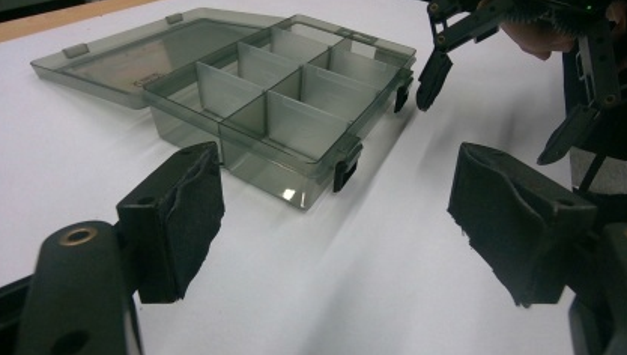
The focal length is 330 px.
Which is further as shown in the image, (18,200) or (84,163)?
(84,163)

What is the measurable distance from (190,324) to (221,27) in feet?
1.138

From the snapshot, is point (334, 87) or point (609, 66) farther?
point (334, 87)

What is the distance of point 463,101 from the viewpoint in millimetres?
323

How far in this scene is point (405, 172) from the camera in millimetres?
236

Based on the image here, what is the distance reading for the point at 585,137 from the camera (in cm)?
19.1

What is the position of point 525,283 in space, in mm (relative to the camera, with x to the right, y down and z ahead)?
(49, 25, 75)

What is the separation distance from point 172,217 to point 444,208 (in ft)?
0.608

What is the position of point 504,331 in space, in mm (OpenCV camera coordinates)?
(93, 75, 159)

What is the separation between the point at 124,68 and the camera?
29.6 centimetres

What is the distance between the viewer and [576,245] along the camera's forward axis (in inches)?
2.75

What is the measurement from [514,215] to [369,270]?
0.354 ft

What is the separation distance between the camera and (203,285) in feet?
0.524

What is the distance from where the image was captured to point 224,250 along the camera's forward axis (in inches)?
6.88

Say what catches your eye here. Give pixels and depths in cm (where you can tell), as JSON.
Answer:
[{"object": "cells", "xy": [296, 94]}, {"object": "black latches", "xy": [346, 167], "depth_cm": 19.5}]

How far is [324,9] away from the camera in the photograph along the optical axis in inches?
19.00

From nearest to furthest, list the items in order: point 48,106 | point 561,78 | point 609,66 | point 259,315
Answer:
1. point 259,315
2. point 609,66
3. point 48,106
4. point 561,78

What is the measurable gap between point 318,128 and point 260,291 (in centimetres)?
10.8
